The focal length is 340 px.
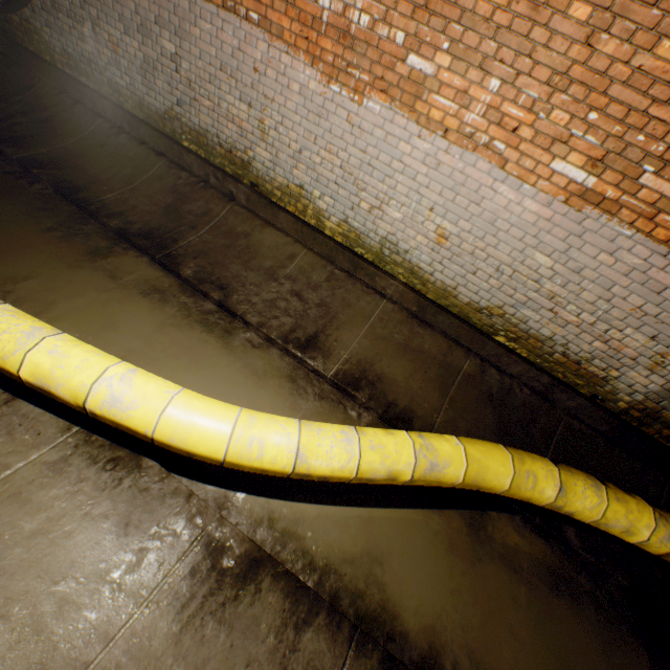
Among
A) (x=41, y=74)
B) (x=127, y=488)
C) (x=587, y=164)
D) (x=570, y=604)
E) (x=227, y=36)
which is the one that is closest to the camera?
(x=127, y=488)

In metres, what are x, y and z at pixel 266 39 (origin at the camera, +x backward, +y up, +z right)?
(-3.49, 3.08, -0.71)

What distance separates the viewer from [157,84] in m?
4.45

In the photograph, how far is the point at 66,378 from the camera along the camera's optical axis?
7.34 feet

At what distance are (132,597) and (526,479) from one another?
3.01 m

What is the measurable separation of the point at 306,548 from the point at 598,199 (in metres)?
3.79

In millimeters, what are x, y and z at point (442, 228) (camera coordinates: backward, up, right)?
(-3674, 1165, 1177)

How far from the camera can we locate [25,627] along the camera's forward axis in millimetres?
1728

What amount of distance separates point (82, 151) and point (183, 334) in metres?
3.52

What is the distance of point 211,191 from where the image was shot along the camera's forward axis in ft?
15.4

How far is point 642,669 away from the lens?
9.28ft

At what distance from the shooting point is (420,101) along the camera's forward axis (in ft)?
10.3

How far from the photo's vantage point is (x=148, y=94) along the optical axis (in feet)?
15.1

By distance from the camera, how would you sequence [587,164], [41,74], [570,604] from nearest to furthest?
1. [587,164]
2. [570,604]
3. [41,74]

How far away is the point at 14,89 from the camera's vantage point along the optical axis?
5129 mm

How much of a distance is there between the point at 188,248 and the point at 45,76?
4.11 metres

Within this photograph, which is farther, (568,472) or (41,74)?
(41,74)

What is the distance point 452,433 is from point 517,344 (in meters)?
1.35

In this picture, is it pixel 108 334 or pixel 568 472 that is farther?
pixel 108 334

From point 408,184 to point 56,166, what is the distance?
4.67m

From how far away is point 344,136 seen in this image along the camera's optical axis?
364 centimetres

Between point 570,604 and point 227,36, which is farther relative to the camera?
point 227,36

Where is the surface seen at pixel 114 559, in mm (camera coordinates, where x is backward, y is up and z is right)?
(-2107, -1413, -1386)
